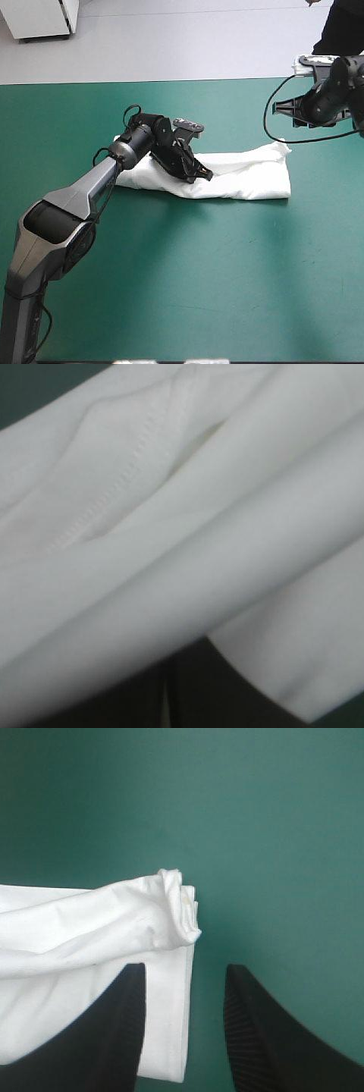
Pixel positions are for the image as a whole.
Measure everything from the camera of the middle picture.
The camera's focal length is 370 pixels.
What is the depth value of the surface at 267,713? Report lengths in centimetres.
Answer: around 6.4 centimetres
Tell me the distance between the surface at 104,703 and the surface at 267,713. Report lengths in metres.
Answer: around 0.027 metres
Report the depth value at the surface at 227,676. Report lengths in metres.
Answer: around 0.077 metres
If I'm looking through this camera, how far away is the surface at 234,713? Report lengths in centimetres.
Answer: around 6.4 centimetres
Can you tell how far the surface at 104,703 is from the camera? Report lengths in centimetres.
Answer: around 6.6 centimetres
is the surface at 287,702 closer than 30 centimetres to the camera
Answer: yes
